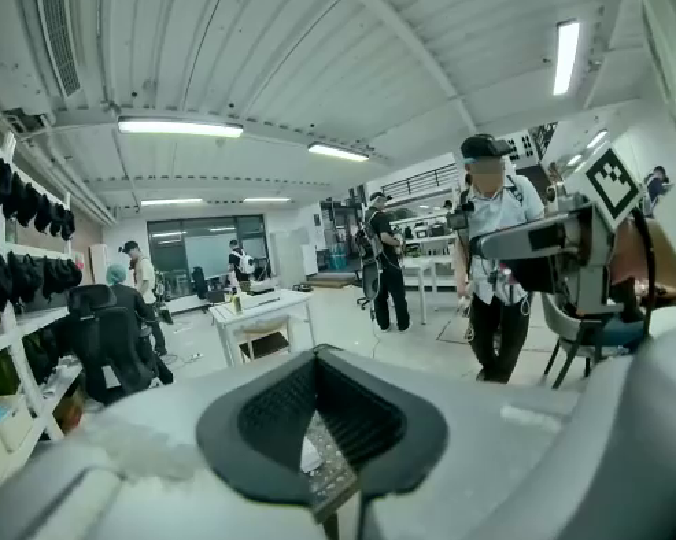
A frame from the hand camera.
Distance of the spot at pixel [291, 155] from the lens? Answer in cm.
approximately 310.5 centimetres
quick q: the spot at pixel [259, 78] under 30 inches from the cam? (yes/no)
no
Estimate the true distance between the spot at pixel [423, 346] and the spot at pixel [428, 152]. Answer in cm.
approximately 347.3 centimetres
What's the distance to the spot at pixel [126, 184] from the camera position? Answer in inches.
approximately 84.8 inches
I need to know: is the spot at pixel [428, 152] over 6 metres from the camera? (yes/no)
no
